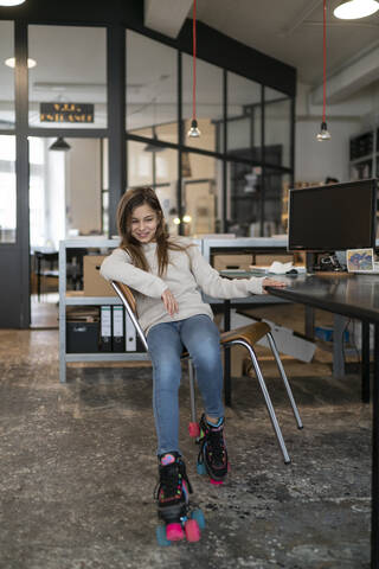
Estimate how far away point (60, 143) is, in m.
8.094
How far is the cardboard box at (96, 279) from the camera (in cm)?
327.3
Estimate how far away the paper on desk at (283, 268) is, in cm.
253.7
